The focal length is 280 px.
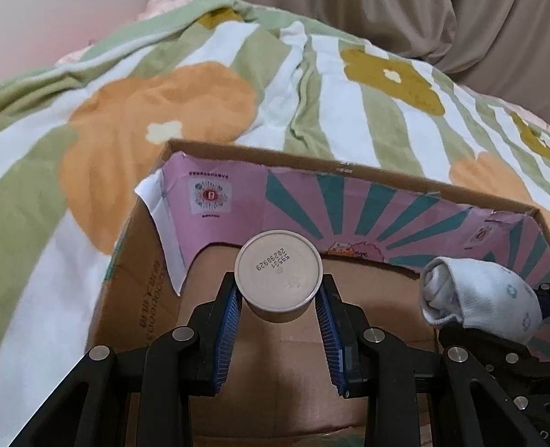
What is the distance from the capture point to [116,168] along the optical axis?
0.705 feet

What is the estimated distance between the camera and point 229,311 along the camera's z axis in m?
0.095

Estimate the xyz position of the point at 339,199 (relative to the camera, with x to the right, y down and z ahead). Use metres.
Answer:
(0.043, -0.016, 0.183)

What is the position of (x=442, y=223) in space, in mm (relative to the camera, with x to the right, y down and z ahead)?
(126, 1, 187)

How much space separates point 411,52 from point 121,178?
84.9 cm

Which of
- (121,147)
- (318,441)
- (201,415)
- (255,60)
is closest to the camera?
(318,441)

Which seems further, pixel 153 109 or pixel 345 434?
pixel 153 109

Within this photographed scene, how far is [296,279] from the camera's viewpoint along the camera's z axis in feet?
0.345

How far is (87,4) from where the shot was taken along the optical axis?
1.249 feet

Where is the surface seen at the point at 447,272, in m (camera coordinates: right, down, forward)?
(0.093, 0.028, 0.131)

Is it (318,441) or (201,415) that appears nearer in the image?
(318,441)

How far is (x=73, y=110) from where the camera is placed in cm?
24.2

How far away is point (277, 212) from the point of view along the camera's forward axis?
19.4 centimetres

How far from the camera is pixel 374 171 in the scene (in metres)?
0.166

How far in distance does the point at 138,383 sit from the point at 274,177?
5.30 inches

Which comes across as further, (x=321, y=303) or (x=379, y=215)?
(x=379, y=215)

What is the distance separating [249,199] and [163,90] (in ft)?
0.734

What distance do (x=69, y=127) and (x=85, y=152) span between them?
51 mm

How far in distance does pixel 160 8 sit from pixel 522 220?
770mm

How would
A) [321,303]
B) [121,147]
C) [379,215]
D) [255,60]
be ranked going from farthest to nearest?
[255,60] → [121,147] → [379,215] → [321,303]

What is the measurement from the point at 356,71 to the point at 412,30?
345 mm

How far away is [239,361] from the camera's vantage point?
7.09 inches

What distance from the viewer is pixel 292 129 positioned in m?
0.370
